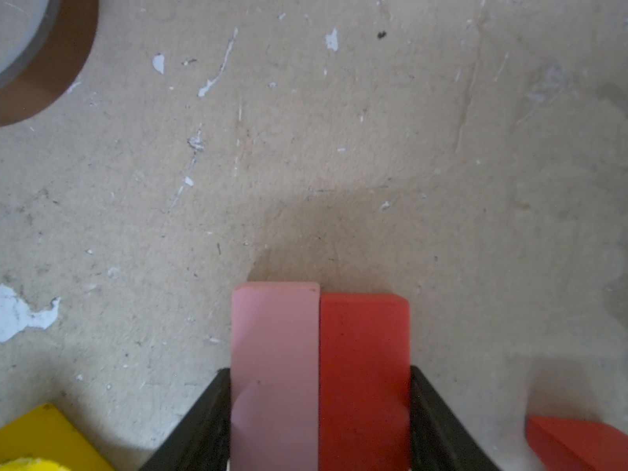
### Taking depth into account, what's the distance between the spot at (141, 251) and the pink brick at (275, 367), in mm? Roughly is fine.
69 mm

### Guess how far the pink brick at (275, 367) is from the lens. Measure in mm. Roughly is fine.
86 mm

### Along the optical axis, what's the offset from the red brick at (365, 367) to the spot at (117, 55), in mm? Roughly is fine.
23 mm

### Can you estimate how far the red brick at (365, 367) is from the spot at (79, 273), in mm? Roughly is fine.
114 mm

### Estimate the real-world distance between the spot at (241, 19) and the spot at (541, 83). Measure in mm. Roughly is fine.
124 mm

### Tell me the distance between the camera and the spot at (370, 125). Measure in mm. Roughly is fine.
106 mm

